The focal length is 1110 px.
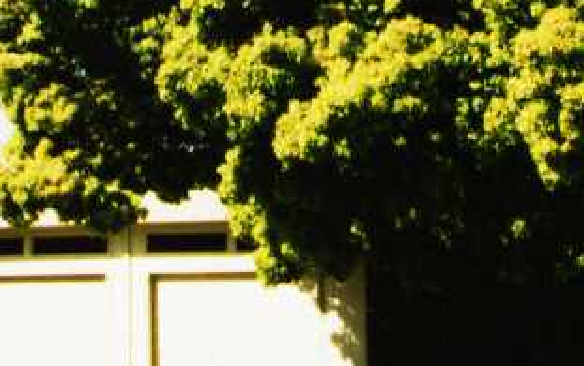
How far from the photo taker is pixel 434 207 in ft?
38.6

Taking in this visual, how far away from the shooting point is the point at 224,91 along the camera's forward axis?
37.4 feet

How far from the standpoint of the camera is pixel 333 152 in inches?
431

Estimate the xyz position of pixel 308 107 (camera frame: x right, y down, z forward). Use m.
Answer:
(0.16, -0.73, 10.85)

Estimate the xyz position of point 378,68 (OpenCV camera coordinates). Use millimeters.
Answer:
(818, -1087, 10601)

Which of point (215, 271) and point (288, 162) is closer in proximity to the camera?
point (288, 162)

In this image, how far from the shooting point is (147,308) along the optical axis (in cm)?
1909

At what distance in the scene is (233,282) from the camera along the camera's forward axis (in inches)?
743

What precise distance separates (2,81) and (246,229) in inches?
139

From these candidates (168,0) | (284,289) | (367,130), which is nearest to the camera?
(367,130)

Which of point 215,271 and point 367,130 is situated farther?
point 215,271

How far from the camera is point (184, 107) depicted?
11.9m

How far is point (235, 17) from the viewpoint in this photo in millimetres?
11643

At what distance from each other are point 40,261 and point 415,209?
976 centimetres

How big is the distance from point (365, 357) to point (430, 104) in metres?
8.06

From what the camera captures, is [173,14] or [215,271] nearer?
[173,14]

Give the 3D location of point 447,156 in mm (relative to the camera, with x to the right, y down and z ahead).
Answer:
(1595, -269, 11472)

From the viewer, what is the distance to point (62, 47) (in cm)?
1308

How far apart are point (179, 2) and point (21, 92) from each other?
239 centimetres

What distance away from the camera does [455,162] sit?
456 inches

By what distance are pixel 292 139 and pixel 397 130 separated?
1071 millimetres

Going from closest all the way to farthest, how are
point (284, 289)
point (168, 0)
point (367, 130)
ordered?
point (367, 130)
point (168, 0)
point (284, 289)

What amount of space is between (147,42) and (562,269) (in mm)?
5219
